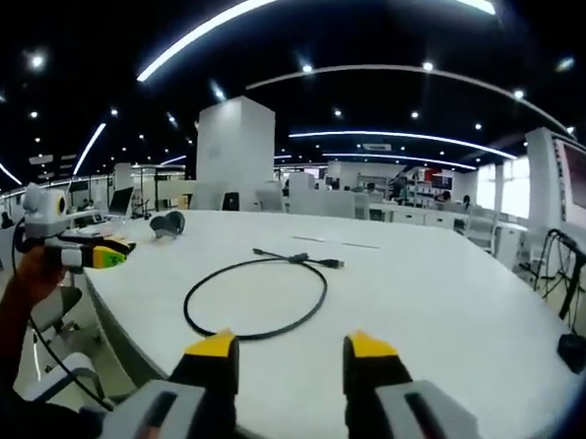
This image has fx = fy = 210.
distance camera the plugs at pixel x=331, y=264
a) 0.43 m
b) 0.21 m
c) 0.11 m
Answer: a
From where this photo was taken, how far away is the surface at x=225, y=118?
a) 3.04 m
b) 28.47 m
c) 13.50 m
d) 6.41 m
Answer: a
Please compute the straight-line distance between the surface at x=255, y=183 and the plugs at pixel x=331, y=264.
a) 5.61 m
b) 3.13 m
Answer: b
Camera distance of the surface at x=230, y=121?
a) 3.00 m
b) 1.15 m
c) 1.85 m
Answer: a
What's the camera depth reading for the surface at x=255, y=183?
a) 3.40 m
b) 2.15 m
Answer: a
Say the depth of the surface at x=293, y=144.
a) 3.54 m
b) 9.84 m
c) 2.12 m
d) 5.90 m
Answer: d
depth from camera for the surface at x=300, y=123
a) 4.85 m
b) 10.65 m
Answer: a
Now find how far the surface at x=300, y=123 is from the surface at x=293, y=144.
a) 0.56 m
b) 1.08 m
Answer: b
